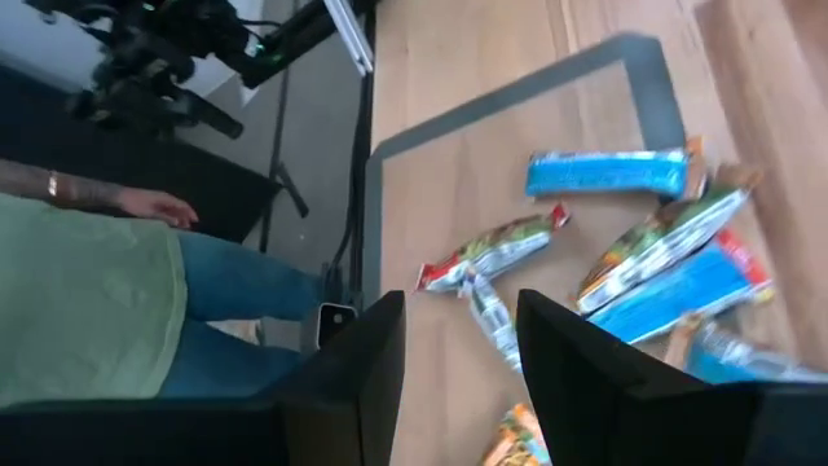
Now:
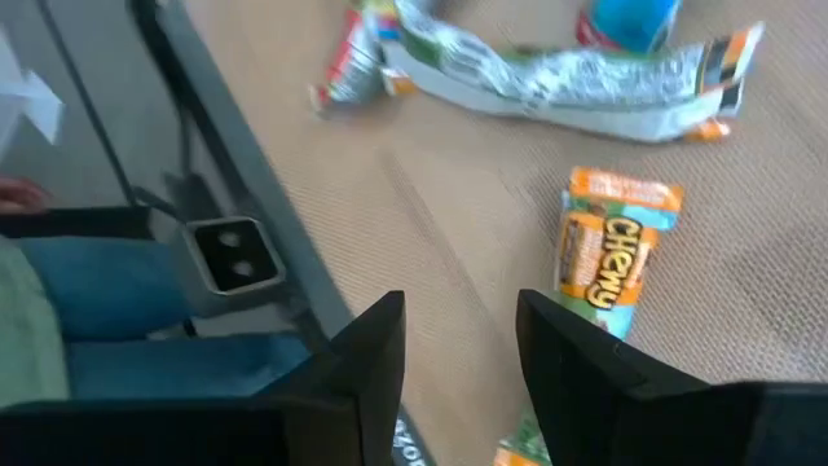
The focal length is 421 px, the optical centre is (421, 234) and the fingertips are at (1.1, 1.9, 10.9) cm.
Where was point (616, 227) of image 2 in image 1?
[519, 446]
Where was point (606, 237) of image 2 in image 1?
[511, 448]
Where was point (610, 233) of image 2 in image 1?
[514, 447]
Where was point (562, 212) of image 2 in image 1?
[501, 420]
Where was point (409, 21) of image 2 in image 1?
[478, 285]
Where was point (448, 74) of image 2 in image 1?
[483, 319]
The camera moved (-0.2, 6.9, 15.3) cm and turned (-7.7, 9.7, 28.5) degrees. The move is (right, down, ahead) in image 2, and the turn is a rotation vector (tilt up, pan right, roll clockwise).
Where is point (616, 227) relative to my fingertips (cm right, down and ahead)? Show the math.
In image 1: (519, 446)
Lens distortion: small
Corrected for the turn = (519, 446) rotated by (7.7, -9.7, -28.5) degrees = (514, 326)
Parallax in x = 514 - 616 = -102 px
Pixels from centre = 514 - 421 = 93 px
Depth = (focal length * move right - pixels from centre * move ahead) / parallax = (421 * (-0.2) - 93 * 15.3) / (-102) = (-84.2 - 1422.9) / (-102) = -1507.1 / (-102) = 14.8 cm
Right of the camera = (x - centre x) * depth / focal length = (616 - 421) * 14.8 / 421 = 6.9 cm
Down from the camera = (y - centre y) * depth / focal length = (227 - 234) * 14.8 / 421 = -0.2 cm
Offset = (right, down, depth) - fingertips = (6.9, -0.2, 14.8) - (1.1, 1.9, 10.9) = (5.8, -2.1, 3.9) cm
Between the fingers? no
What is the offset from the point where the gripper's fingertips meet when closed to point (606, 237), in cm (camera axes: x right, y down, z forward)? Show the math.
In image 1: (511, 448)
Lens distortion: small
Corrected for the turn = (511, 448) rotated by (7.7, -9.7, -28.5) degrees = (508, 331)
Parallax in x = 508 - 606 = -98 px
Pixels from centre = 508 - 421 = 87 px
Depth = (focal length * move right - pixels from centre * move ahead) / parallax = (421 * (-0.2) - 87 * 15.3) / (-98) = (-84.2 - 1331.1) / (-98) = -1415.3 / (-98) = 14.4 cm
Right of the camera = (x - centre x) * depth / focal length = (606 - 421) * 14.4 / 421 = 6.3 cm
Down from the camera = (y - centre y) * depth / focal length = (237 - 234) * 14.4 / 421 = 0.1 cm
Offset = (right, down, depth) - fingertips = (6.3, 0.1, 14.4) - (1.1, 1.9, 10.9) = (5.2, -1.8, 3.5) cm
Between the fingers? no
